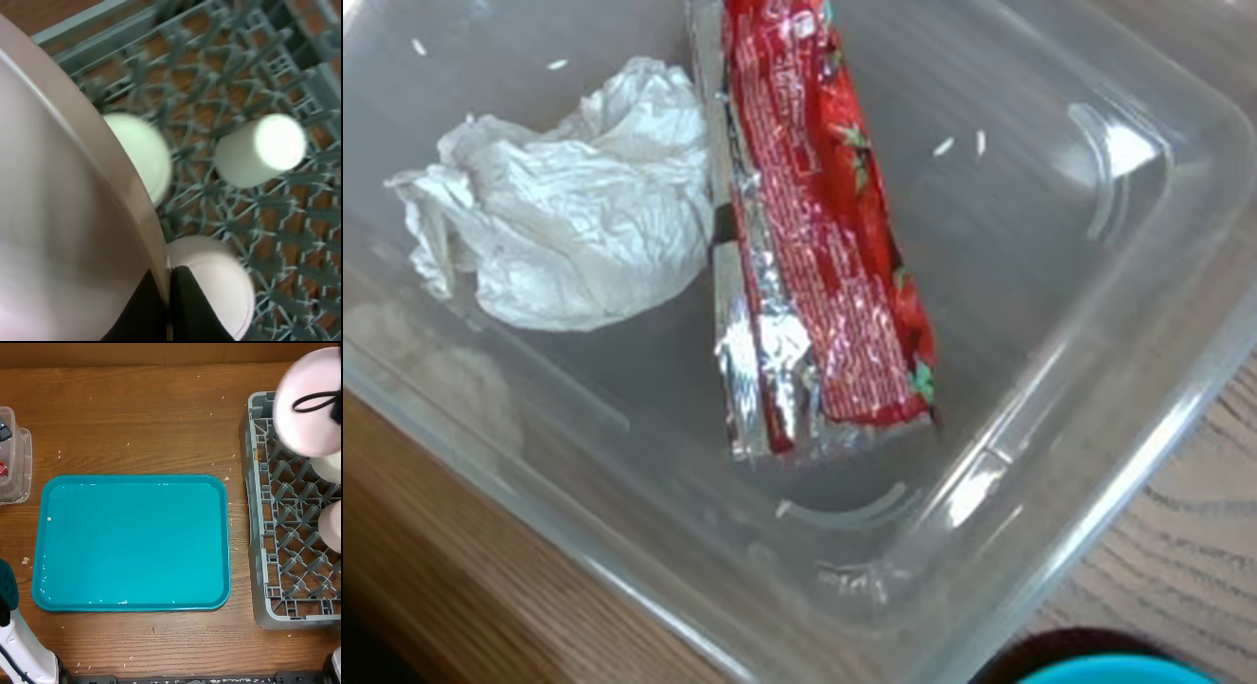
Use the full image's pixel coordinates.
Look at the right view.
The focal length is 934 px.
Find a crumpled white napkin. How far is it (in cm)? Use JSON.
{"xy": [556, 198], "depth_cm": 24.7}
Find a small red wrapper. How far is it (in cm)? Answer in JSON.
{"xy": [811, 210], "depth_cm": 23.8}
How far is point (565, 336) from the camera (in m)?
0.30
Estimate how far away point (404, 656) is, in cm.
31.7
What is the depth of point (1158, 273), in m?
0.28
